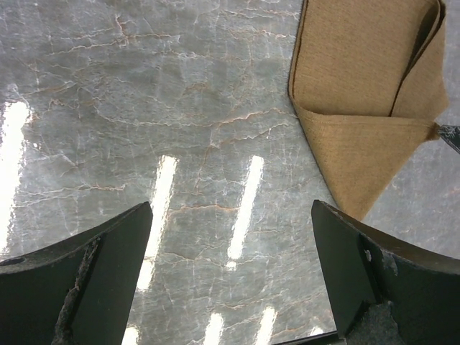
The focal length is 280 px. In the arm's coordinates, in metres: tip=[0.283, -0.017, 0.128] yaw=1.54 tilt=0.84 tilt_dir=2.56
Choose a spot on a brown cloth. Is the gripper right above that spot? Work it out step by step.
Brown cloth: pixel (368, 95)
Spot straight below the gripper: (163, 172)
Offset right in the picture ≈ 0.280 m
Offset up in the picture ≈ 0.079 m
Picture right, in the arm's axes = (cos(yaw), sin(yaw)) = (cos(1.54), sin(1.54)) = (0.031, 1.000)
Picture up, in the arm's axes = (-sin(yaw), cos(yaw)) = (-1.000, 0.031)
Move = offset right × picture right + offset up × picture up = 0.280 × (0.031, 1.000) + 0.079 × (-1.000, 0.031) = (-0.070, 0.282) m
New position = tip + move = (0.283, -0.017) + (-0.070, 0.282) = (0.213, 0.265) m
Distance to move = √((-0.070)² + 0.282²) = 0.291 m
Lined up (within 0.02 m)? 0.291 ≥ 0.02, so no
